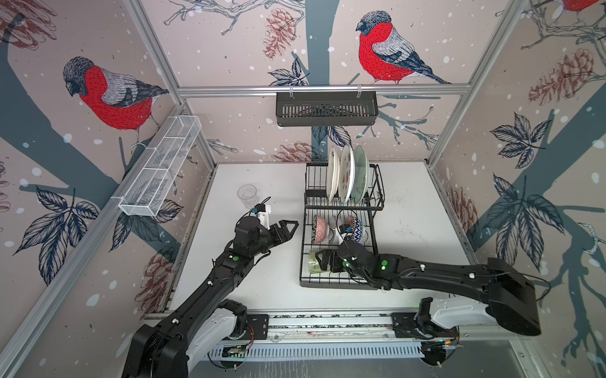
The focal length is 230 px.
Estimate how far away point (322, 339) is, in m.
0.73
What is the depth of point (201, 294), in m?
0.49
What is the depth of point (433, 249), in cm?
89.9
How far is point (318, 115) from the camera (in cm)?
107.2
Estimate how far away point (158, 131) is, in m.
0.85
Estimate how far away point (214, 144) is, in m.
1.19
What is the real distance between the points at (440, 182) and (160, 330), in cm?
126.2
